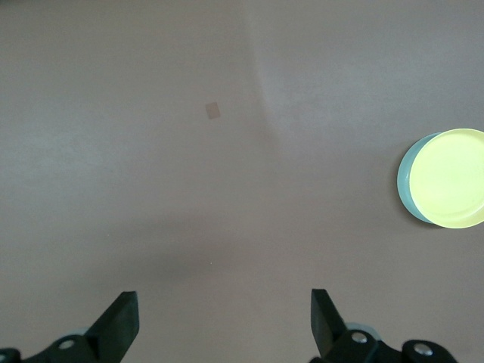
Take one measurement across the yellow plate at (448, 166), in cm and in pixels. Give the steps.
True span ≈ 17.8 cm
Edge pixels: (446, 131), (446, 227)
Span in the image = 227 − 131 = 96 px
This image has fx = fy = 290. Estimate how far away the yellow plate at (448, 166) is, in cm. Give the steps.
Distance from the camera = focal length × true span / span in the image = 290 × 17.8 / 96 = 53.8 cm
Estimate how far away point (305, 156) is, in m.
0.57
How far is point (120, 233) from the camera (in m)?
0.60
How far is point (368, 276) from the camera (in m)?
0.59
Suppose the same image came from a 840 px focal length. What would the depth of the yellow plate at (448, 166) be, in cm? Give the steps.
Distance from the camera = focal length × true span / span in the image = 840 × 17.8 / 96 = 155.8 cm
